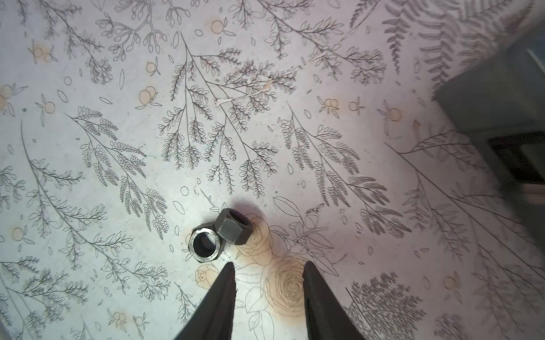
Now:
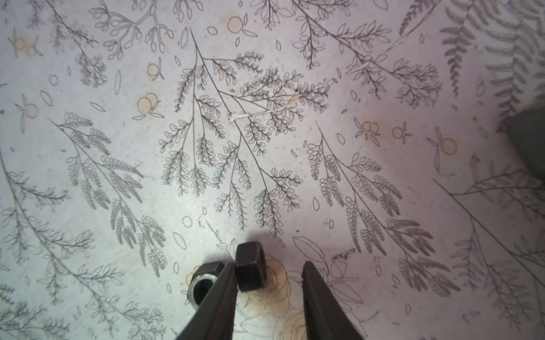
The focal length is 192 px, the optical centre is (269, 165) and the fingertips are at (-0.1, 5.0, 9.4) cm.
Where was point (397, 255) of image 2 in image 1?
[359, 206]
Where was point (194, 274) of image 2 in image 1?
[192, 234]
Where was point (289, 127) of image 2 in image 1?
[265, 107]
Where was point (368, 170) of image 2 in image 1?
[331, 138]
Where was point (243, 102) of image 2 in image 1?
[226, 89]
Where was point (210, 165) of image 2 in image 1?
[201, 143]
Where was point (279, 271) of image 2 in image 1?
[262, 227]
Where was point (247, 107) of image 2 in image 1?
[230, 93]
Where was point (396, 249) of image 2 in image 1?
[358, 201]
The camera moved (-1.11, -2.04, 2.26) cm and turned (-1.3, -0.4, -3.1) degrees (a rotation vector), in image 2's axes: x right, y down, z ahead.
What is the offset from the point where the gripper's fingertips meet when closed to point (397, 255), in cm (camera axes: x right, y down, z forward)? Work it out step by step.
Same point in image 1: (359, 206)
Lens distortion: small
Corrected for the turn = (359, 206) rotated by (1.3, 0.4, 3.1) degrees = (358, 206)
Shift in y = 206 − 255 = -49 px
Pixels from centre = 206 − 165 = 41 px
Depth = (focal length × move down − pixels from centre × move ahead) / shift = (192 × (-2.04) − 41 × 2.26) / (-49) = (-391.68 − 92.66) / (-49) = -484.34 / (-49) = 9.9 cm
Right of the camera ≈ 6.7 cm
Down from the camera ≈ 4.4 cm
Offset = (right, down, depth) − fingertips = (6.7, 4.4, 9.9) − (-0.1, 5.0, 9.4) = (6.8, -0.6, 0.5) cm
Between the fingers? no
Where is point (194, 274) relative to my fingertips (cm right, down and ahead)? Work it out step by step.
Same point in image 1: (192, 234)
Lens distortion: small
Corrected for the turn = (192, 234) rotated by (1.3, 0.4, 3.1) degrees = (191, 225)
Shift in y = 225 − 274 = -49 px
Pixels from centre = 225 − 165 = 60 px
Depth = (focal length × move down − pixels from centre × move ahead) / shift = (192 × (-2.04) − 60 × 2.26) / (-49) = (-391.68 − 135.6) / (-49) = -527.28 / (-49) = 10.8 cm
Right of the camera ≈ -4.2 cm
Down from the camera ≈ 5.8 cm
Offset = (right, down, depth) − fingertips = (-4.2, 5.8, 10.8) − (-0.1, 5.0, 9.4) = (-4.1, 0.8, 1.4) cm
Between the fingers? maybe
